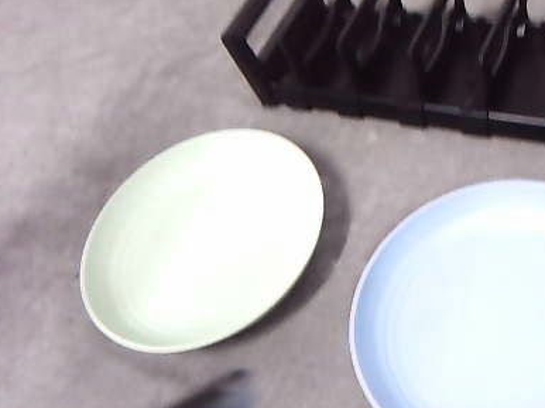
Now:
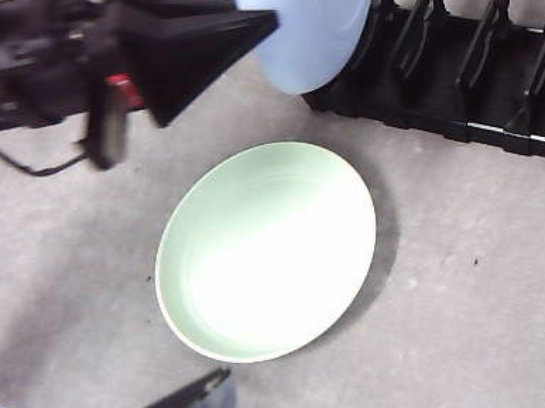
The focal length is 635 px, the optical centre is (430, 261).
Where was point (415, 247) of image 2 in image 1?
[368, 231]
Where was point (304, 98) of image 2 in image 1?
[255, 91]
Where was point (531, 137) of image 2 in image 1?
[489, 116]
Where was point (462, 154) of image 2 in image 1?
[418, 140]
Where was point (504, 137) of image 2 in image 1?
[462, 119]
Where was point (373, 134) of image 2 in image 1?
[327, 126]
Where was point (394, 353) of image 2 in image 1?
[341, 340]
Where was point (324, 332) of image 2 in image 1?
[264, 322]
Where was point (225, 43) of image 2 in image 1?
moved
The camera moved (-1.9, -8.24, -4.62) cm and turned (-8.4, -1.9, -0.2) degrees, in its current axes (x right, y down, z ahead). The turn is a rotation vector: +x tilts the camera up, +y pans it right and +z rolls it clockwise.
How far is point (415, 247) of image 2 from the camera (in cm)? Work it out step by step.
Same point in image 1: (368, 231)
Lens distortion: small
With the camera's turn undone = (368, 231) rotated by (8.4, 1.9, 0.2) degrees = (389, 136)
Parallax in y = 136 - 247 = -111 px
Pixels from centre = 136 - 261 = -125 px
Depth = (focal length * move down - pixels from centre * move ahead) / parallax = (635 * (-8.24) - (-125) * (-4.62)) / (-111) = (-5232.4 - 577.5) / (-111) = -5809.9 / (-111) = 52.3 cm
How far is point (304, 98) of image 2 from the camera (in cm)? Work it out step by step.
Same point in image 1: (255, 91)
Lens distortion: small
With the camera's turn undone = (255, 91) rotated by (8.4, 1.9, 0.2) degrees = (270, -12)
Parallax in y = -12 - 98 = -110 px
Pixels from centre = -12 - 261 = -273 px
Depth = (focal length * move down - pixels from centre * move ahead) / parallax = (635 * (-8.24) - (-273) * (-4.62)) / (-110) = (-5232.4 - 1261.26) / (-110) = -6493.66 / (-110) = 59.0 cm
